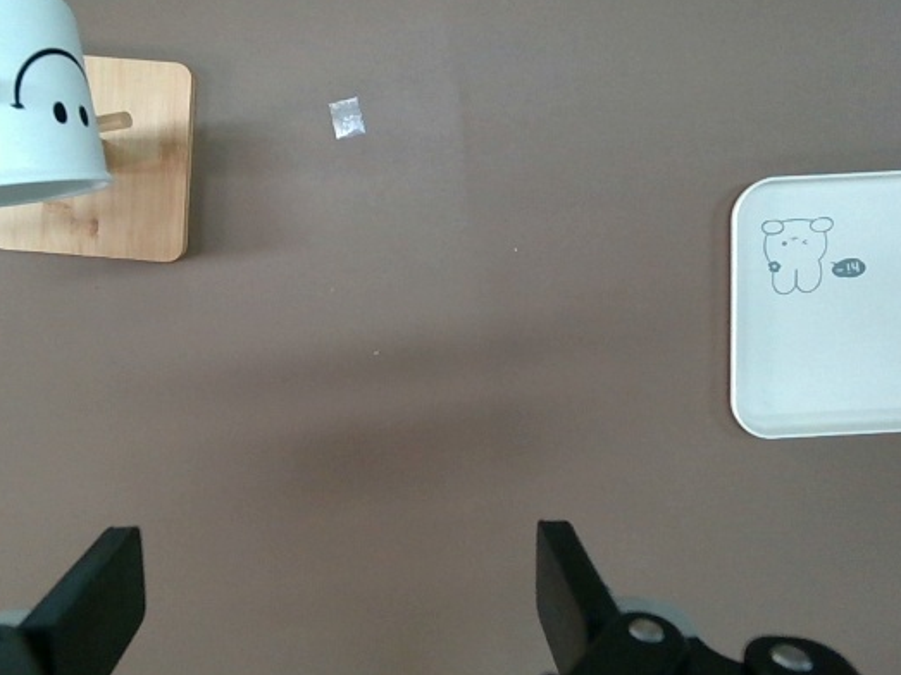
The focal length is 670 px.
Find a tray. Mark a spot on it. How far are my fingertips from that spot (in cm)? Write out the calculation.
Where the fingertips would meet: at (344, 538), depth ≈ 16.4 cm
Tray: at (831, 329), depth ≈ 55.9 cm
Forward = object depth - fingertip depth = 55.9 - 16.4 = 39.5 cm
Right of the fingertips ≈ 38.6 cm
Down from the fingertips ≈ -2.6 cm
Total distance = sqrt(forward^2 + right^2 + down^2) = sqrt(39.5^2 + 38.6^2 + (-2.6)^2) = 55.3 cm
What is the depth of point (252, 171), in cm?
55.0
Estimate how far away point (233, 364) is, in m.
0.566
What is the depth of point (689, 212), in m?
0.552
